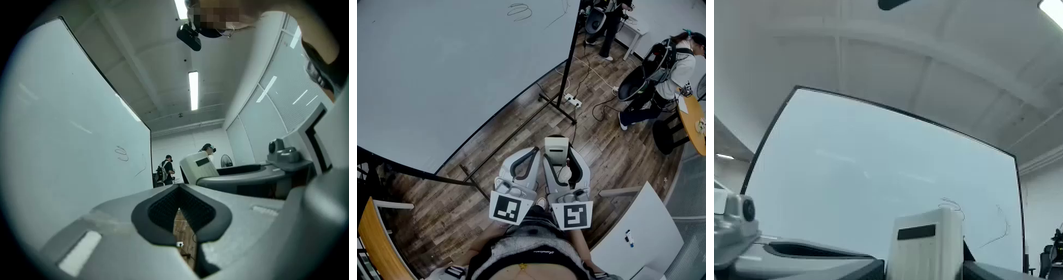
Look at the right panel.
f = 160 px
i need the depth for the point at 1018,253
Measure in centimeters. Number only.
43.3

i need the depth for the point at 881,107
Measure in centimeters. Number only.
72.8

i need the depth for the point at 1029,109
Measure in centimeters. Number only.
250.7

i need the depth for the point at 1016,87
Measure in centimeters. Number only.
228.9

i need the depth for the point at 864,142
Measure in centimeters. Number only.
62.0

